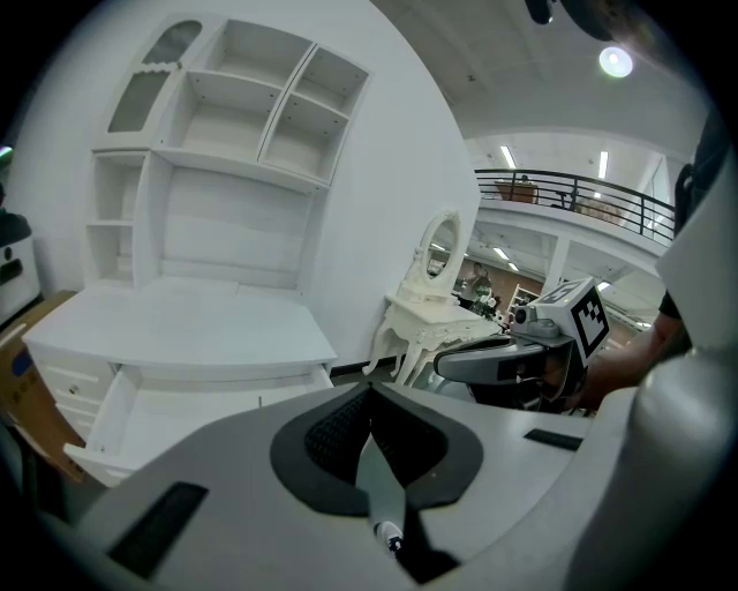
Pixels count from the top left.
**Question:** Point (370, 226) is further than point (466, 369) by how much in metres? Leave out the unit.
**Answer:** 0.918

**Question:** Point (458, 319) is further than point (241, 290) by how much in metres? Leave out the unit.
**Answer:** 0.608

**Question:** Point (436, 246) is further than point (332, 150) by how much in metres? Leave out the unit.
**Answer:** 0.972

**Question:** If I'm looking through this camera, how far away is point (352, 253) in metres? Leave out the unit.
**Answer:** 1.063

